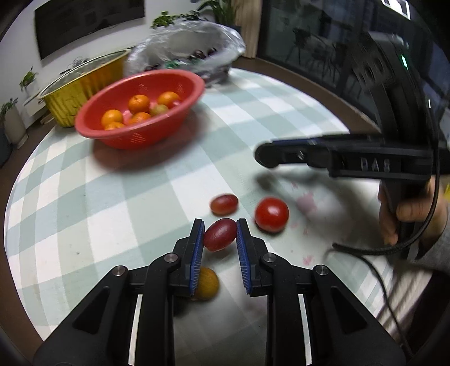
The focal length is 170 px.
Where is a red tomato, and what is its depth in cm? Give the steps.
Pixel: (272, 211)
Edge pixels: (266, 231), (277, 198)
Size in the image = sqrt((277 - 266)^2 + (231 - 198)^2) = 35 px
Real size: about 3.1 cm
Depth = focal length * real size / size in the image = 170 * 3.1 / 35 = 15.1 cm
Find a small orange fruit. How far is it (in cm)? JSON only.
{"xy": [139, 103], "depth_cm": 24.1}
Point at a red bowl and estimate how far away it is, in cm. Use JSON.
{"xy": [150, 84], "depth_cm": 26.8}
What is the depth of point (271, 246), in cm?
14.6
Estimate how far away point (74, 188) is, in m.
0.17
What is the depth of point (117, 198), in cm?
16.8
